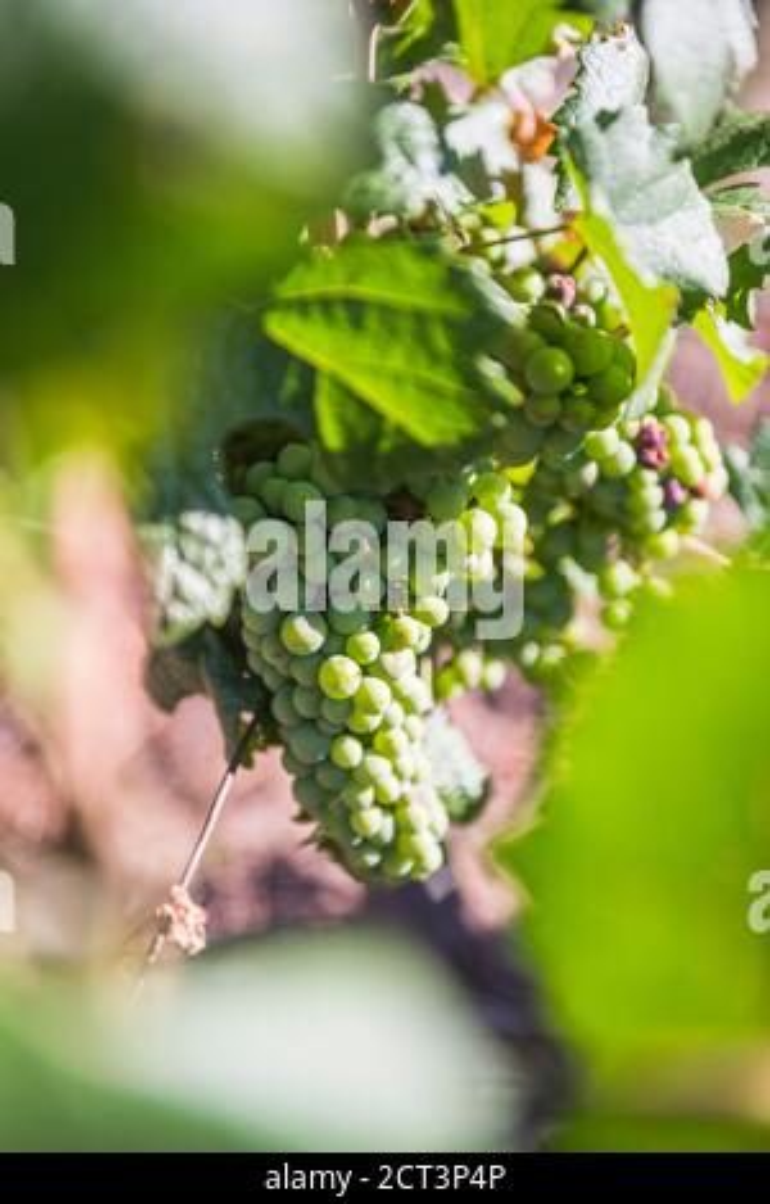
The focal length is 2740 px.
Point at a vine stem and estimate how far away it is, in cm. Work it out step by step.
Pixel: (198, 845)
Edge pixels: (134, 999), (255, 714)
Size in the image = √((255 − 134)² + (999 − 714)²) = 310 px
Real size ≈ 10.7 cm
Depth = focal length × real size ÷ size in the image = 2740 × 10.7 ÷ 310 = 94.6 cm
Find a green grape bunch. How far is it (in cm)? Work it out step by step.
Pixel: (368, 671)
Edge pixels: (368, 496), (368, 876)
Size in the image = 876 − 496 = 380 px
Real size ≈ 12.9 cm
Depth = focal length × real size ÷ size in the image = 2740 × 12.9 ÷ 380 = 93.0 cm
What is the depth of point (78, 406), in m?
0.47
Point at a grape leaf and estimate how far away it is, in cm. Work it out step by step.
Pixel: (399, 332)
Edge pixels: (291, 275), (499, 399)
Size in the image = √((499 − 291)² + (399 − 275)²) = 242 px
Real size ≈ 7.6 cm
Depth = focal length × real size ÷ size in the image = 2740 × 7.6 ÷ 242 = 86.0 cm
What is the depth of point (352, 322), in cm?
86.7
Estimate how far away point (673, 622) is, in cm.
42.4
